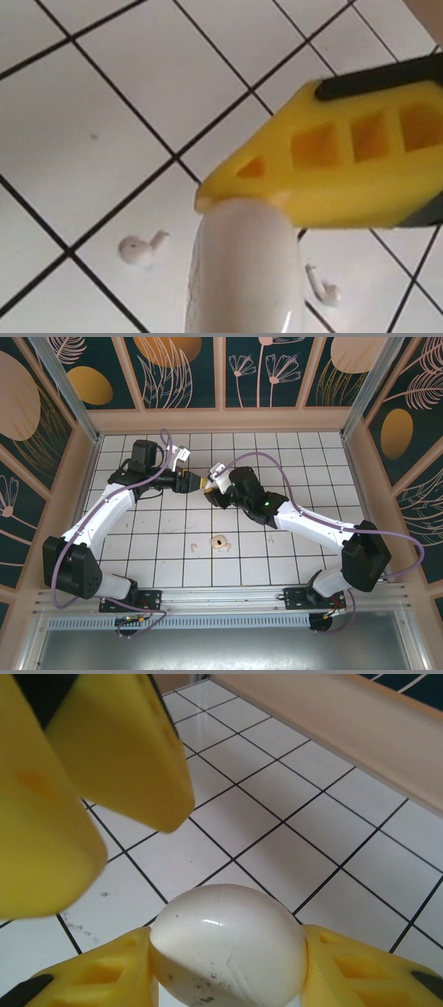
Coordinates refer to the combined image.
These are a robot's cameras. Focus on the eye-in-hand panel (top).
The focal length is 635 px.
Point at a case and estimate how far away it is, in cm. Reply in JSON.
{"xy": [245, 320], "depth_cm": 11.9}
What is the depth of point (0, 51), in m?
0.366
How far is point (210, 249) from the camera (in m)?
0.126
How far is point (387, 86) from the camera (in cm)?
13.9
